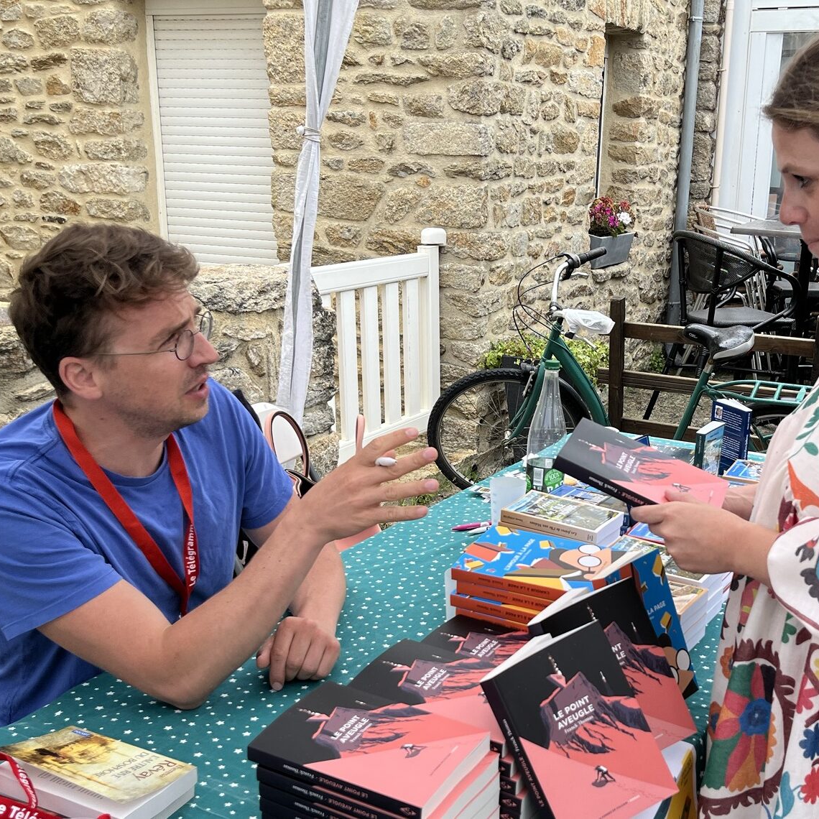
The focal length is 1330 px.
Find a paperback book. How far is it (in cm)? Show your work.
Pixel: (371, 750)
Opposite edges: (259, 734), (494, 766)
Apparent span = sqrt((494 - 259)^2 + (766 - 734)^2) = 237 px
True span ≈ 21.2 cm
Distance from the camera = focal length * true span / apparent span = 1330 * 21.2 / 237 = 119.0 cm
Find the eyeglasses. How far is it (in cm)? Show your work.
Pixel: (182, 339)
Opposite edges: (95, 354), (213, 325)
Apparent span = sqrt((213 - 95)^2 + (354 - 325)^2) = 122 px
True span ≈ 14.2 cm
Distance from the camera = focal length * true span / apparent span = 1330 * 14.2 / 122 = 154.8 cm
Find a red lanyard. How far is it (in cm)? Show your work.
Pixel: (129, 515)
Opposite edges: (56, 401), (197, 580)
Apparent span = sqrt((197 - 56)^2 + (580 - 401)^2) = 228 px
True span ≈ 26.2 cm
Distance from the camera = focal length * true span / apparent span = 1330 * 26.2 / 228 = 152.8 cm
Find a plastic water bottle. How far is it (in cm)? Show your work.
Pixel: (547, 414)
Opposite edges: (541, 452), (554, 360)
Apparent span = sqrt((554 - 541)^2 + (452 - 360)^2) = 93 px
True span ≈ 16.2 cm
Distance from the camera = focal length * true span / apparent span = 1330 * 16.2 / 93 = 231.7 cm
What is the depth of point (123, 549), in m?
1.517
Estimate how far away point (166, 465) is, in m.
1.594
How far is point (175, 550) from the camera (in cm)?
157.8
